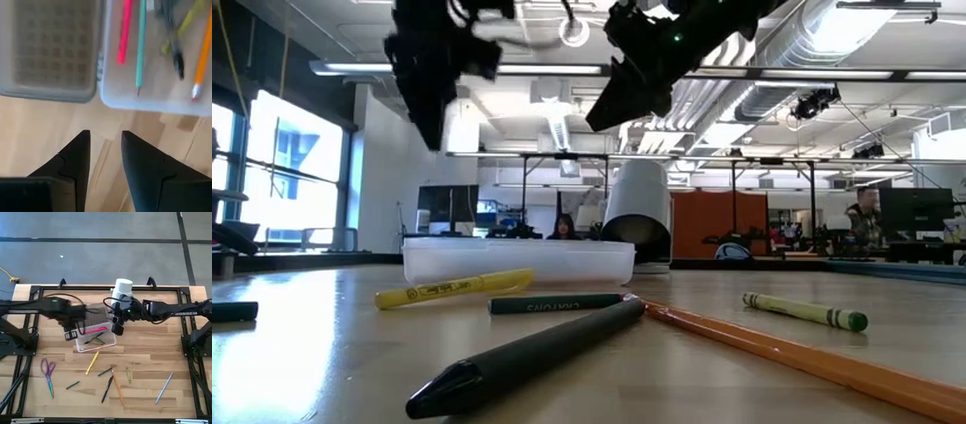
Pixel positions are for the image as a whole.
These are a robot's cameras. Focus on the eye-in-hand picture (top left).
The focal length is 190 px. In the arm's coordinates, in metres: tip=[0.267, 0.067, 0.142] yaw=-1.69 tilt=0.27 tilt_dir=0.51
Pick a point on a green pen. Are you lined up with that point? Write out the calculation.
Green pen: at (140, 40)
Spot straight below the gripper: (116, 108)
Offset right in the image ≈ 0.027 m
Offset up in the image ≈ 0.081 m
Image right, in the arm's axes = (cos(yaw), sin(yaw)) = (cos(-1.69), sin(-1.69)) = (-0.119, -0.993)
Image up, in the arm's axes = (-sin(yaw), cos(yaw)) = (0.993, -0.119)
Move = offset right * image right + offset up * image up = 0.027 * (-0.119, -0.993) + 0.081 * (0.993, -0.119) = (0.077, -0.036) m
Goal = tip + move = (0.267, 0.067) + (0.077, -0.036) = (0.344, 0.031) m
Length of the move = sqrt(0.077^2 + (-0.036)^2) = 0.085 m
Lined up (within 0.02 m)? 0.085 >= 0.02, so no
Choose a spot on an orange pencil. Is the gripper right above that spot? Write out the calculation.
Orange pencil: at (205, 47)
Spot straight below the gripper: (116, 108)
Offset right in the image ≈ 0.098 m
Offset up in the image ≈ 0.071 m
Image right, in the arm's axes = (cos(yaw), sin(yaw)) = (cos(-1.69), sin(-1.69)) = (-0.119, -0.993)
Image up, in the arm's axes = (-sin(yaw), cos(yaw)) = (0.993, -0.119)
Move = offset right * image right + offset up * image up = 0.098 * (-0.119, -0.993) + 0.071 * (0.993, -0.119) = (0.059, -0.106) m
Goal = tip + move = (0.267, 0.067) + (0.059, -0.106) = (0.326, -0.039) m
Length of the move = sqrt(0.059^2 + (-0.106)^2) = 0.121 m
Lined up (within 0.02 m)? 0.121 >= 0.02, so no
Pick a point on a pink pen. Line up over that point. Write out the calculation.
Pink pen: at (124, 29)
Spot straight below the gripper: (116, 108)
Offset right in the image ≈ 0.008 m
Offset up in the image ≈ 0.094 m
Image right, in the arm's axes = (cos(yaw), sin(yaw)) = (cos(-1.69), sin(-1.69)) = (-0.119, -0.993)
Image up, in the arm's axes = (-sin(yaw), cos(yaw)) = (0.993, -0.119)
Move = offset right * image right + offset up * image up = 0.008 * (-0.119, -0.993) + 0.094 * (0.993, -0.119) = (0.092, -0.019) m
Goal = tip + move = (0.267, 0.067) + (0.092, -0.019) = (0.359, 0.048) m
Length of the move = sqrt(0.092^2 + (-0.019)^2) = 0.094 m
Lined up to begin with (within 0.02 m)? 0.094 >= 0.02, so no
